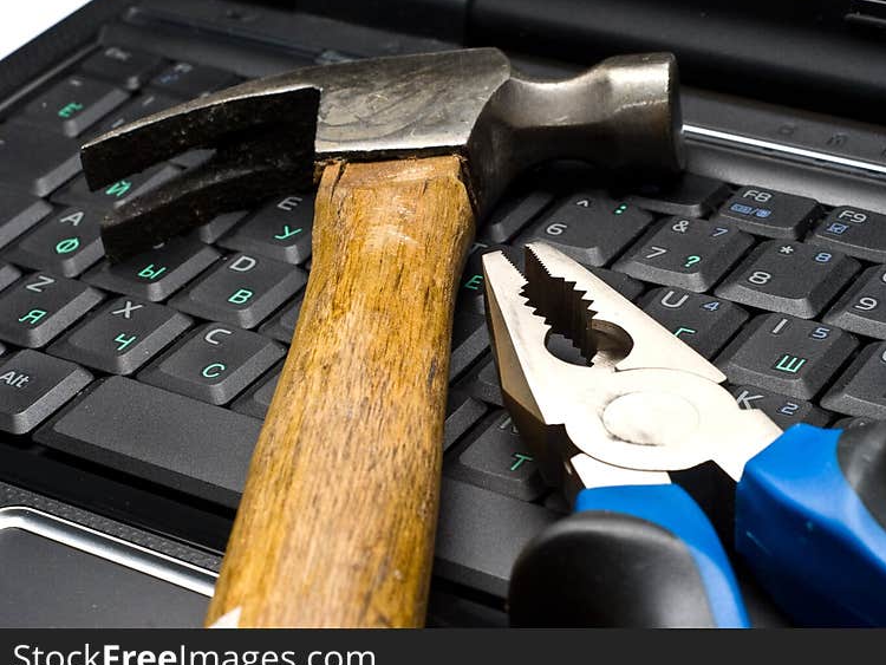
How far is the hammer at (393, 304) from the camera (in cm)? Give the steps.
Edge pixels: (80, 162), (680, 162)
True size parallel to the image plane ≈ 10.3 cm
Size in the image = 680 − 80 = 600 px
Focal length ≈ 3260 px
Distance = focal length × true size ÷ size in the image = 3260 × 10.3 ÷ 600 = 56.0 cm
